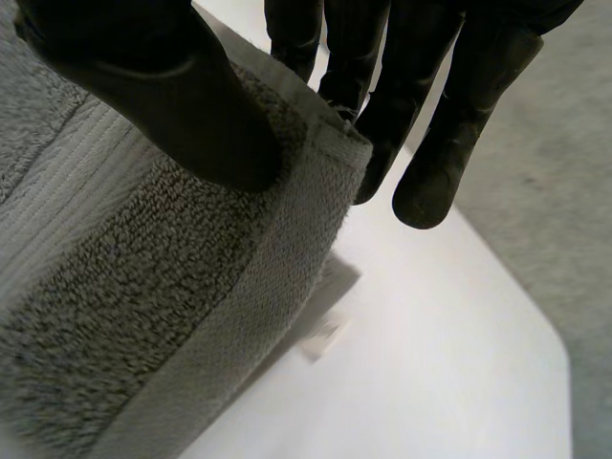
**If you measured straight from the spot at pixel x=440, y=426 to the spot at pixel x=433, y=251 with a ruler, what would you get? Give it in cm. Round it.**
About 22 cm

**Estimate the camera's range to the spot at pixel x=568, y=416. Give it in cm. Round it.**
About 46 cm

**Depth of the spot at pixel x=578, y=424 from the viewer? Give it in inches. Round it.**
About 24 in

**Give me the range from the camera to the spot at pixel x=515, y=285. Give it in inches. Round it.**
About 23 in

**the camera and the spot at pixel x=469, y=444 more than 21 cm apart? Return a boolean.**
True

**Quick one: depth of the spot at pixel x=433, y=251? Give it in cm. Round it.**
About 49 cm

